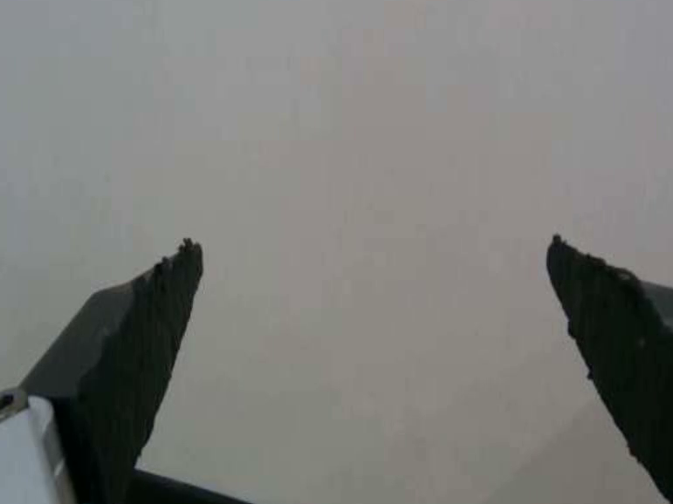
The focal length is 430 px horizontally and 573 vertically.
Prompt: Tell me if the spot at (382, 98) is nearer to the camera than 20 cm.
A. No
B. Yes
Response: A

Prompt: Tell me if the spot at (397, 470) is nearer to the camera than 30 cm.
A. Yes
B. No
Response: B

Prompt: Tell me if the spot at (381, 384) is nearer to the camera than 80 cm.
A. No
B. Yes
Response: B

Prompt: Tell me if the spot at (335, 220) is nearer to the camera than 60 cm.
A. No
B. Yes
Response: B

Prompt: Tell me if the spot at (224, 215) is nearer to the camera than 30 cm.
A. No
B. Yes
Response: A

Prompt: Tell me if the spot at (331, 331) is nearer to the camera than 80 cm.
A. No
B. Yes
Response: B

